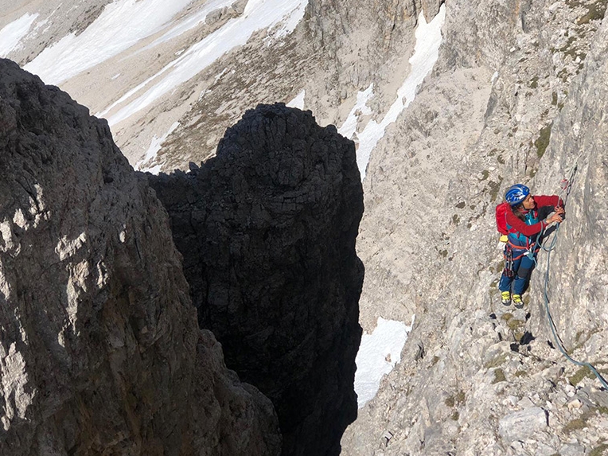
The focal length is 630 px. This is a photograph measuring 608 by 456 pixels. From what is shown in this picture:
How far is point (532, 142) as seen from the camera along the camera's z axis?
19440 mm

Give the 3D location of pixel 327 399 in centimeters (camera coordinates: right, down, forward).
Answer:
(122, 885, 3266)

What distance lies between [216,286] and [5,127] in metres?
18.4

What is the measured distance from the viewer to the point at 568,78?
19.5m

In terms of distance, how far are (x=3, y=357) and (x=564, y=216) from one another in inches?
494

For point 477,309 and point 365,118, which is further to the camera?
point 365,118

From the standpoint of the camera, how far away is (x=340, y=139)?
3560 centimetres

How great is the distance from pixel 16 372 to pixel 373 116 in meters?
27.0

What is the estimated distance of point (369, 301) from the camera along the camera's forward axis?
29.7m

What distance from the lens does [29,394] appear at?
13.7m

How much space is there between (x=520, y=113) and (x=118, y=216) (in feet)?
45.1

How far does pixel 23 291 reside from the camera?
13.8m

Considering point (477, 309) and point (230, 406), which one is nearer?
point (477, 309)

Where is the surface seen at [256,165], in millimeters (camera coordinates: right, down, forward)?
(-2458, -3275, 32796)

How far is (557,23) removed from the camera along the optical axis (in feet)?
70.6

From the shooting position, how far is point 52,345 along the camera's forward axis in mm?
14550

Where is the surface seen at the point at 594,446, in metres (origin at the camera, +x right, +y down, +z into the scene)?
(4.71, 3.55, 10.17)

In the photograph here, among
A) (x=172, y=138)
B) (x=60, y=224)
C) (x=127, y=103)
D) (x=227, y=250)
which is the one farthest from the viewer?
(x=127, y=103)

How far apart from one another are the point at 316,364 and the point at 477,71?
16.7 m

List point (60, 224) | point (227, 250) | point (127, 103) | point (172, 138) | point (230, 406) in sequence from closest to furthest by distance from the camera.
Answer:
1. point (60, 224)
2. point (230, 406)
3. point (227, 250)
4. point (172, 138)
5. point (127, 103)

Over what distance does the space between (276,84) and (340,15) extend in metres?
8.70

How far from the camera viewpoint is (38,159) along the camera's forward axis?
15070mm

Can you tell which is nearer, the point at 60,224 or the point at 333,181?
the point at 60,224
